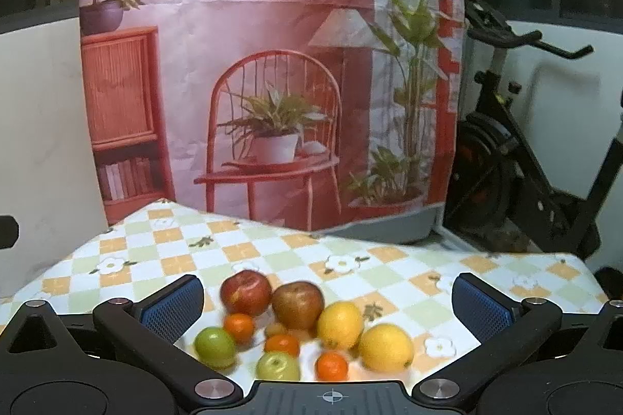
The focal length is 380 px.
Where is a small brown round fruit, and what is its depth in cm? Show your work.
Location: (295, 302)
Edge pixels: (272, 305), (323, 305)
Span in the image = 323 - 272 = 51 px
Actual span ≈ 6.2 cm
Depth = focal length × actual span / span in the image = 380 × 6.2 / 51 = 46.2 cm
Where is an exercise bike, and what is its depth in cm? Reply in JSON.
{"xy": [500, 181], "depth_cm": 135.1}
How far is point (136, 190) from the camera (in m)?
0.96
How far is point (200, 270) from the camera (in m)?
0.57
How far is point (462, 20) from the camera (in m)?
1.26
